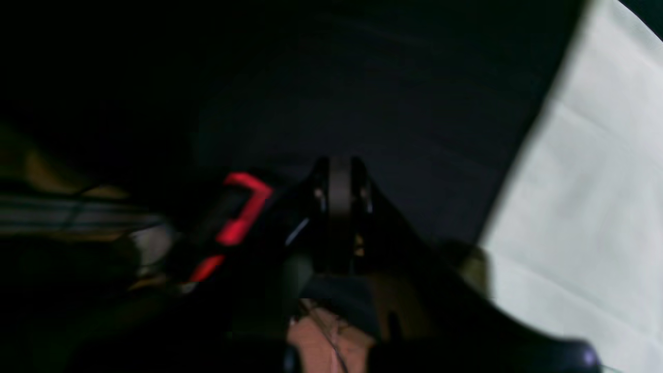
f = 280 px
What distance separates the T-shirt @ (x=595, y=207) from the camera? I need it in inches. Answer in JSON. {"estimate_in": 8.5}
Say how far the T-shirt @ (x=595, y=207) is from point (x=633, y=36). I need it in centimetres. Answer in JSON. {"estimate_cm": 15.2}
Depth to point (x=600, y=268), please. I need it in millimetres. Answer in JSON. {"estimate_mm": 209}
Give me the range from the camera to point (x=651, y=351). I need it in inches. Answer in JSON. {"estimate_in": 7.8}
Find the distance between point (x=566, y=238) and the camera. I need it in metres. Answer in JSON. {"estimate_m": 0.214}
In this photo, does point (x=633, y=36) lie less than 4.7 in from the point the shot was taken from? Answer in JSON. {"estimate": false}
